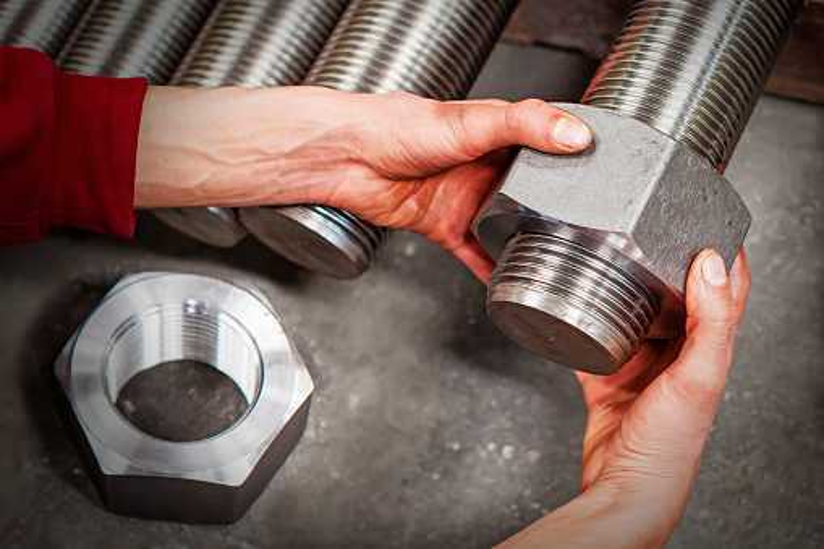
20 centimeters: is the machine part located at (175, 337) wider than that? Yes or no?
no

Would you say the hexagonal steel nut located at (624, 204) is wider than 20 centimeters? Yes or no?
no

hey which is further back, the hexagonal steel nut located at (624, 204) or the machine part located at (175, 337)
the machine part

